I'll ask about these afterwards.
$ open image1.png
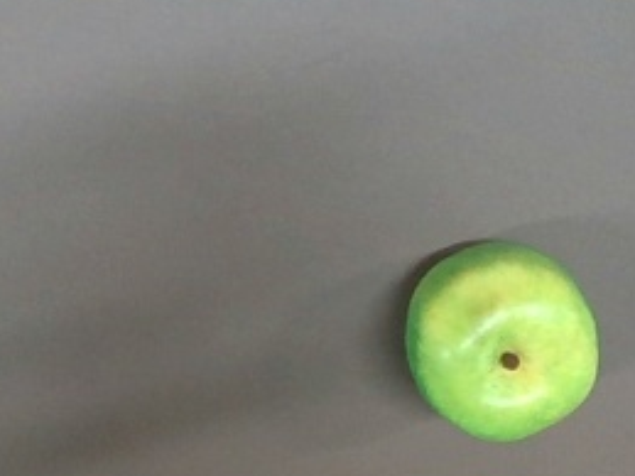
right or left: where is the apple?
Right
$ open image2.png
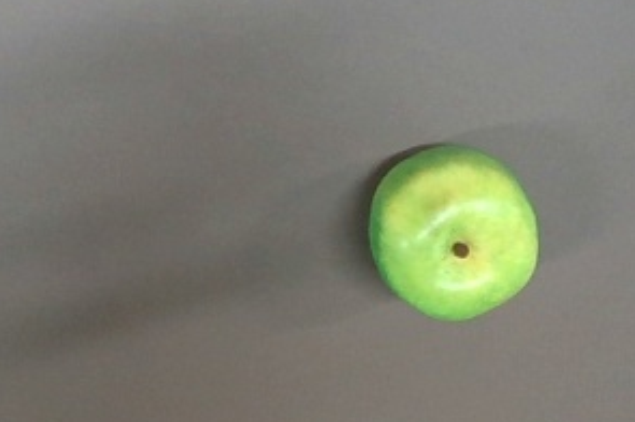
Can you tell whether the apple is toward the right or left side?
Right
